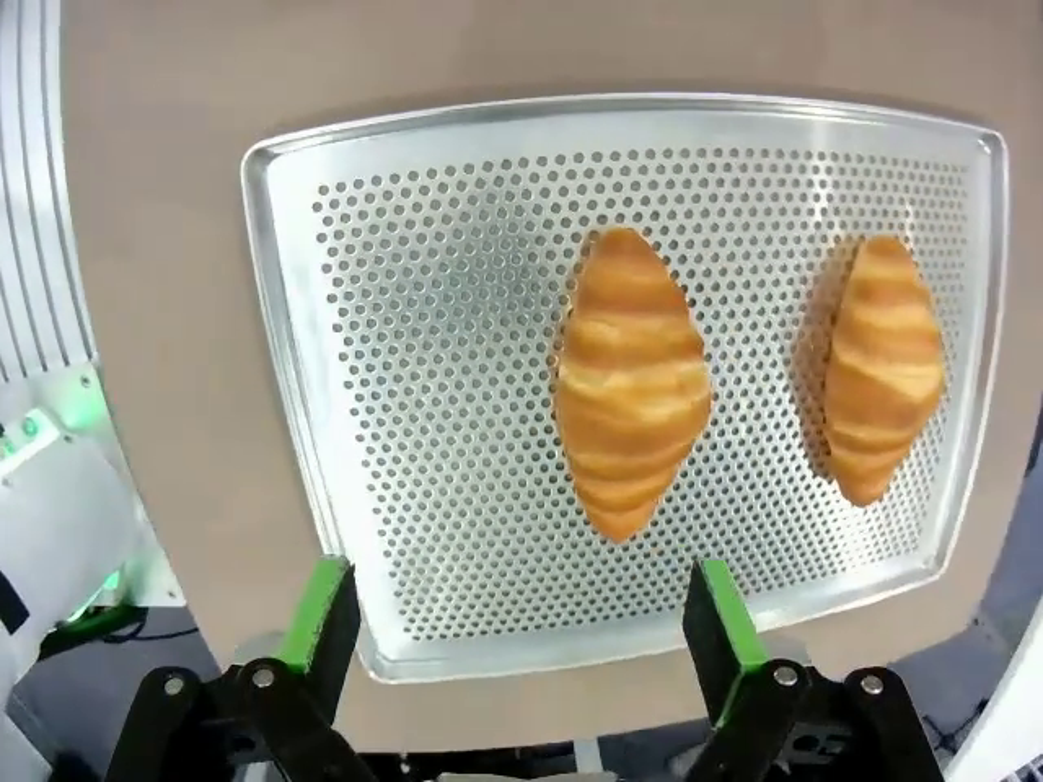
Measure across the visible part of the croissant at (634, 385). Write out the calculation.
Actual size ≈ 6.6 cm
Edges: (556, 385), (709, 385)
Size in pixels = 709 - 556 = 153 px
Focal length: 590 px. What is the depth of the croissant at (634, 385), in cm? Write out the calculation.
Depth = focal length × actual size / size in pixels = 590 × 6.6 / 153 = 25.5 cm
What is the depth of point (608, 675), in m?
0.36
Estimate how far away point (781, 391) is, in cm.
28.9
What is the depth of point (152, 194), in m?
0.23
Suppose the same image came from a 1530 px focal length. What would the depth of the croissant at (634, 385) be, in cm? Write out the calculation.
Depth = focal length × actual size / size in pixels = 1530 × 6.6 / 153 = 66.0 cm
